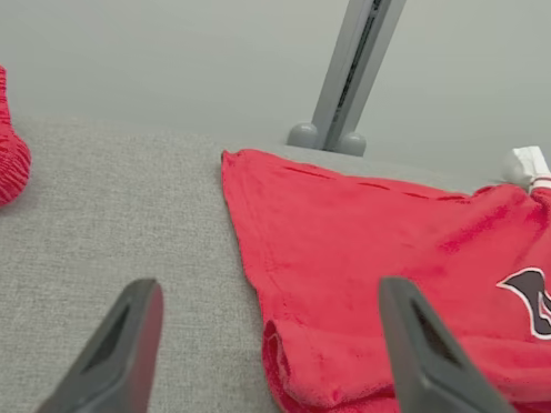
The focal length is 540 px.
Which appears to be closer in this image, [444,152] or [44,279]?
[44,279]

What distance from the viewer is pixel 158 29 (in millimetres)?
670

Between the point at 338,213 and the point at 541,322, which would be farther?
the point at 338,213

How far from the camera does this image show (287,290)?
0.823 feet

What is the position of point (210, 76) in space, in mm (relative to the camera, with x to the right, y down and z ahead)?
(-83, -164, 710)

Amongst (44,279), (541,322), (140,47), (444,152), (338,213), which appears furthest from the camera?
(444,152)

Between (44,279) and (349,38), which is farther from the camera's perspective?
(349,38)

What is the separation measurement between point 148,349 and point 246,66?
2.140 ft

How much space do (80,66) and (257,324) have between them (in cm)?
54.9

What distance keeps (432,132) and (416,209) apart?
48.2cm

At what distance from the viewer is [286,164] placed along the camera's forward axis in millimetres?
360

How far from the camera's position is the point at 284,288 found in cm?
25.2

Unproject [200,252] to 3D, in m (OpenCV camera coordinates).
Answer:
(-0.037, 0.023, 0.270)

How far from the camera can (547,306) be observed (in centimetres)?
29.5

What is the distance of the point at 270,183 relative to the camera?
340 millimetres

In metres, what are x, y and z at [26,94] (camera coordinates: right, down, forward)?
(-0.309, -0.137, 0.689)

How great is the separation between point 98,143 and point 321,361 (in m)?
0.217

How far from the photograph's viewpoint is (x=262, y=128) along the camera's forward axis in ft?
2.488

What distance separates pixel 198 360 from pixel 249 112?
56.6 cm

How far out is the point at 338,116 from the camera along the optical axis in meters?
0.778

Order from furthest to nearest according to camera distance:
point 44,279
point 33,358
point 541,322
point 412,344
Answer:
point 541,322, point 44,279, point 33,358, point 412,344

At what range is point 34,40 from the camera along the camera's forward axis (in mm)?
658

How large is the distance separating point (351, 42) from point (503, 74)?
0.223 m
